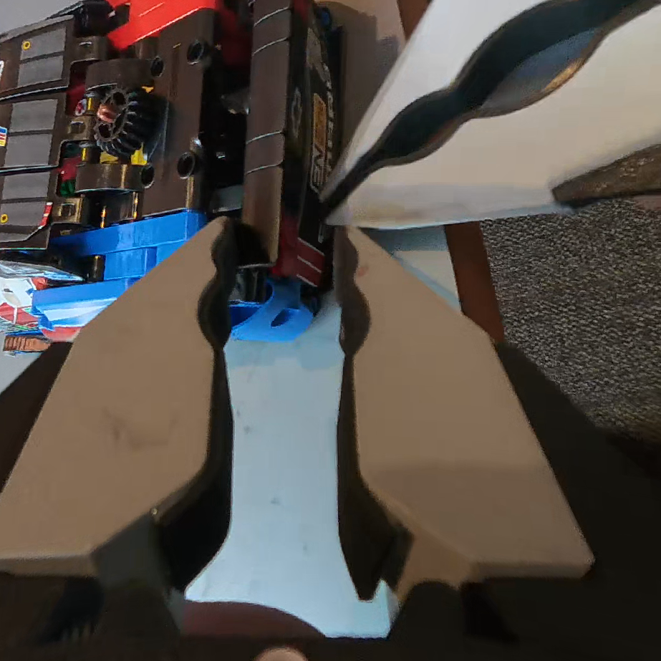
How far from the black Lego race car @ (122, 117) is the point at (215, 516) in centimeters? 12.2cm.
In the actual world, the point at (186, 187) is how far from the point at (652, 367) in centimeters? 73.2cm.
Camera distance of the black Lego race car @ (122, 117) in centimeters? 15.3cm.
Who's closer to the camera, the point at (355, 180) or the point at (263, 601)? The point at (355, 180).
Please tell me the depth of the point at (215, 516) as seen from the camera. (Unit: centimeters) 7.7cm.
